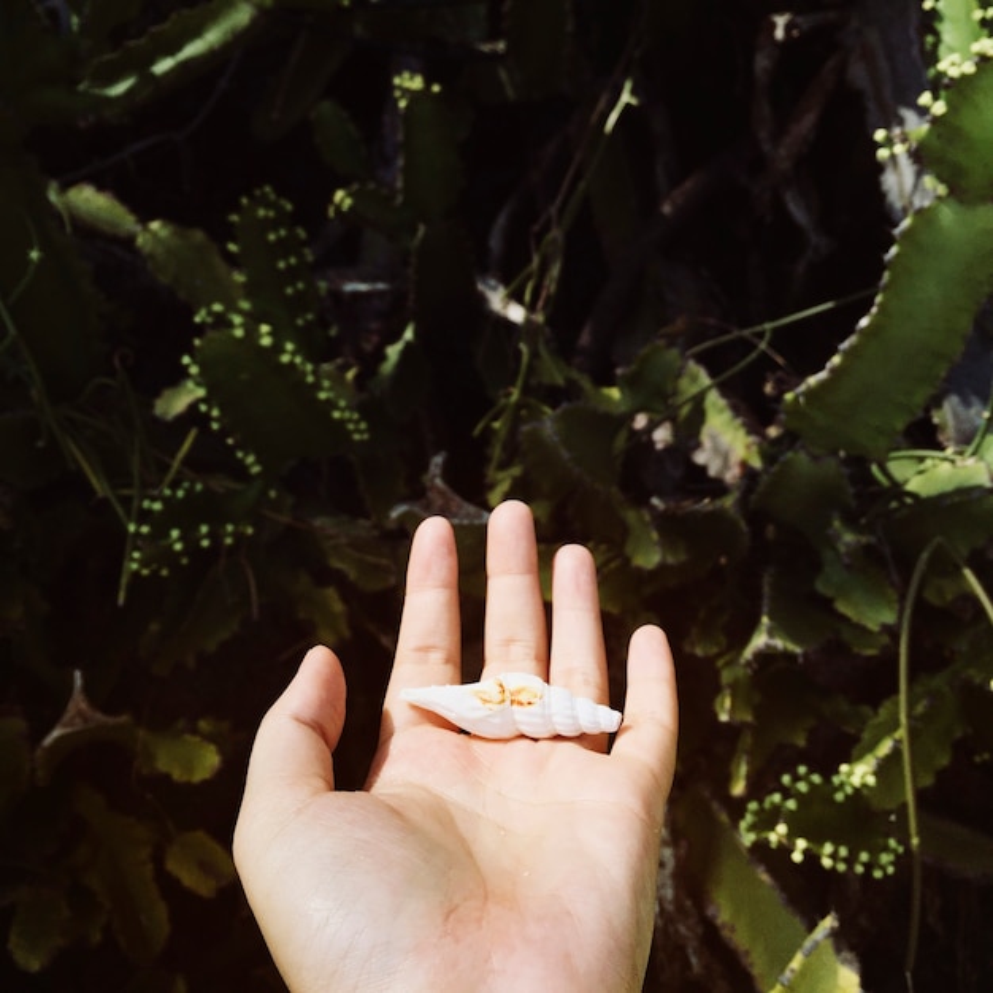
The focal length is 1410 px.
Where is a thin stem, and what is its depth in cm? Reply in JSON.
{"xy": [908, 760], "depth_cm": 55.9}
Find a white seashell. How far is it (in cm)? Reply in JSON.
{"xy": [514, 708], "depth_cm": 54.7}
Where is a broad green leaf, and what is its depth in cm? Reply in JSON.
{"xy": [752, 906], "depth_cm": 60.6}
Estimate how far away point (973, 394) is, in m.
0.650
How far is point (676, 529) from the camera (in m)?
0.643
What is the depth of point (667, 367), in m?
0.647
